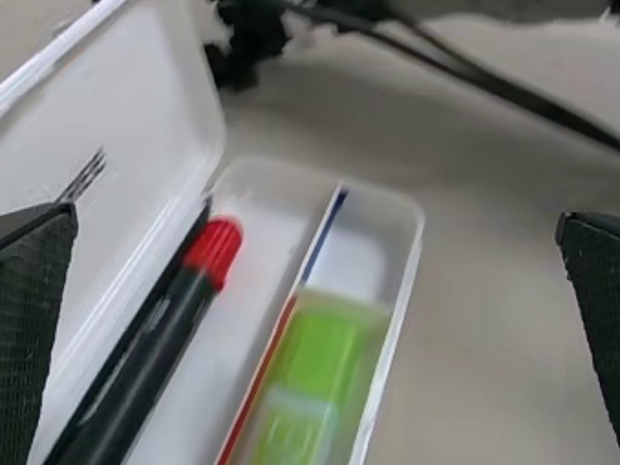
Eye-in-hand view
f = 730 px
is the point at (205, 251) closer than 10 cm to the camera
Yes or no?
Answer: No.
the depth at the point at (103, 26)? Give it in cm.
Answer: 23.7 cm.
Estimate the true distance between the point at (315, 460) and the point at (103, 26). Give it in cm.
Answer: 15.9 cm.
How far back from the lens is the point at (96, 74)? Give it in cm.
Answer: 23.7 cm.
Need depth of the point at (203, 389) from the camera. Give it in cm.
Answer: 26.3 cm.
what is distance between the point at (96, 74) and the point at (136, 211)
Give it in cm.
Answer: 5.5 cm.
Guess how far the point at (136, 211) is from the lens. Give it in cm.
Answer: 26.7 cm.
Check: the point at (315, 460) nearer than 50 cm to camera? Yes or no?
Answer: Yes.
